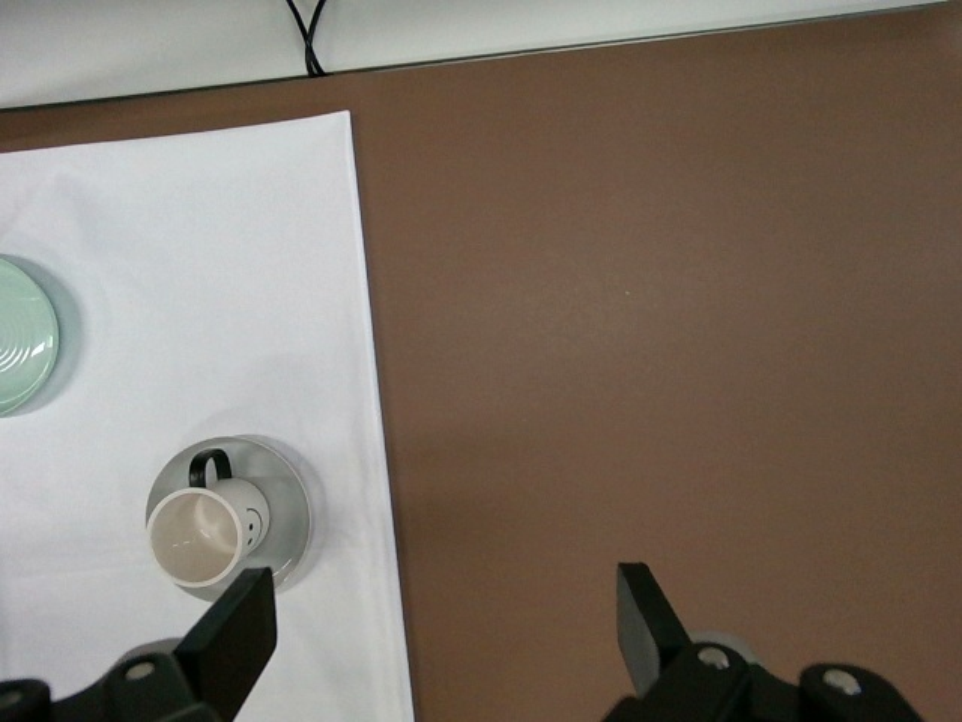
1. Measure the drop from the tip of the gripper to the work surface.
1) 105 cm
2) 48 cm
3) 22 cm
2
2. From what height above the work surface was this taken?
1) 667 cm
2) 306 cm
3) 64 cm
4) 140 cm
3
